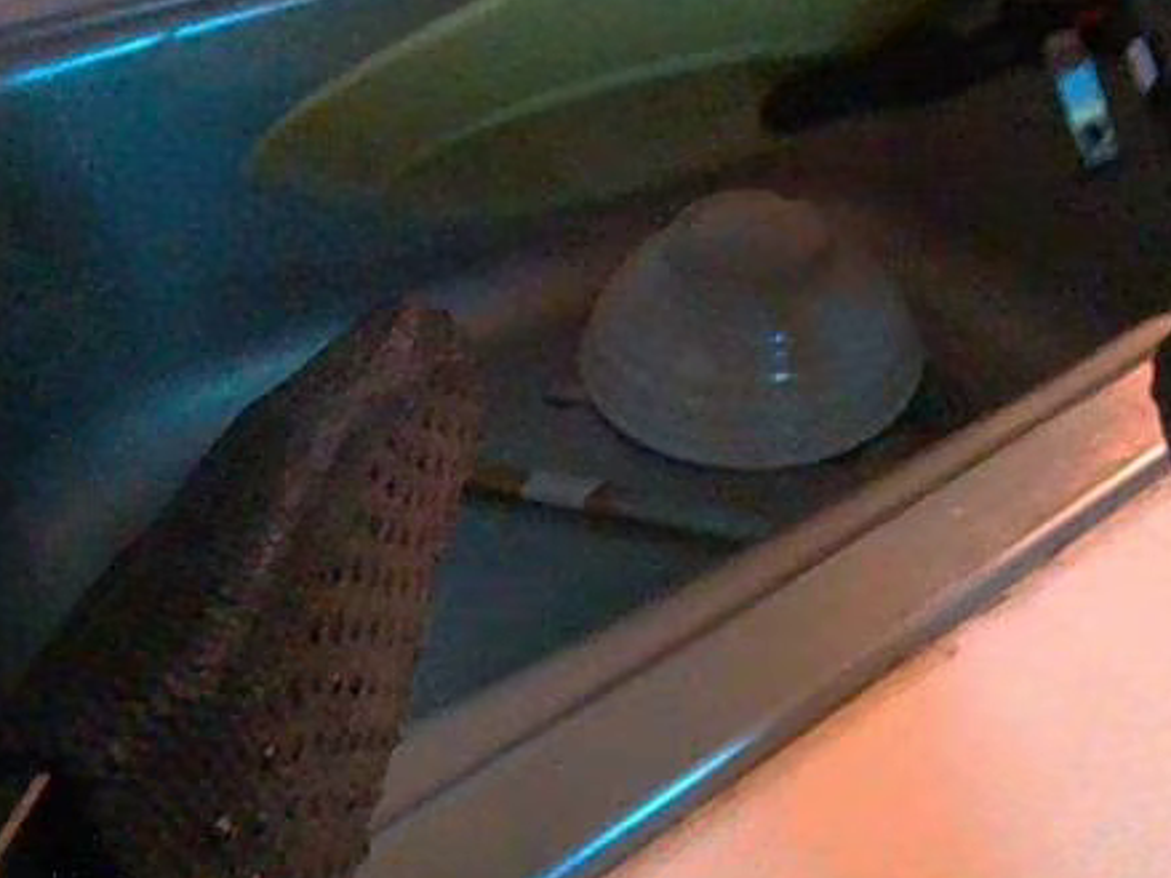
Can you estimate how wide the upturned grey bowl at [753, 332] actually is (inches)? Return JSON.
Answer: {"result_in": 5.1}
